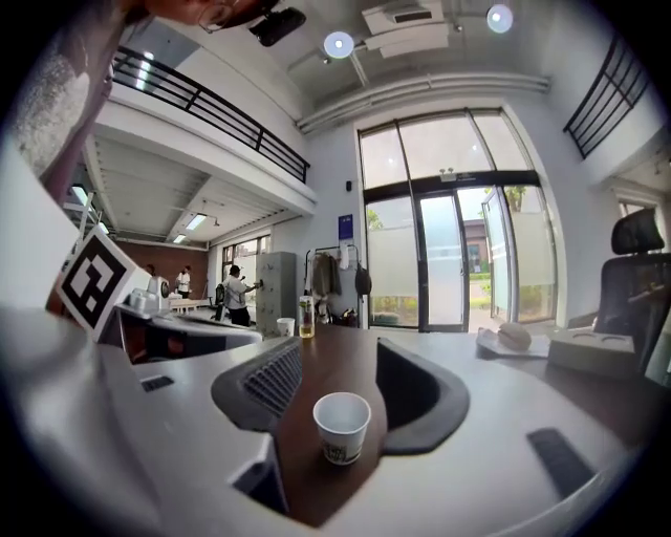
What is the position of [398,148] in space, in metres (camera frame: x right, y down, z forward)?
(1.230, -2.310, 2.679)

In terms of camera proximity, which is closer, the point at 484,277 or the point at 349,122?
the point at 484,277

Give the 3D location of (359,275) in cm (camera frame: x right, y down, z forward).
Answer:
(30.7, 19.3, 229.9)

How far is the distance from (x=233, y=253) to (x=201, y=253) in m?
1.55

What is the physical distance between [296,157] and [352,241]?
2.30 m

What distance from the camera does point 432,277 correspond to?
2335 millimetres

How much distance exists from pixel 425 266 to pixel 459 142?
8.254ft

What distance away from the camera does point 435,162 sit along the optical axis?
7.638 ft

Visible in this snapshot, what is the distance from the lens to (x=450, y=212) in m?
2.24

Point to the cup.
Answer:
(343, 425)

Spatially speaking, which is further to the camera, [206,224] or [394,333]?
[206,224]

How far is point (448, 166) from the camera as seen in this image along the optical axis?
2220 millimetres

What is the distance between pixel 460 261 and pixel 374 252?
4.806ft

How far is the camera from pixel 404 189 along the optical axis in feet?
8.46

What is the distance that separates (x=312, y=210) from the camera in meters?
3.17

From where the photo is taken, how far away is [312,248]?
10.257ft

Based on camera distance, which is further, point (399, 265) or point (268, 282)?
point (268, 282)

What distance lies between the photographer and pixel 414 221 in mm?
2489
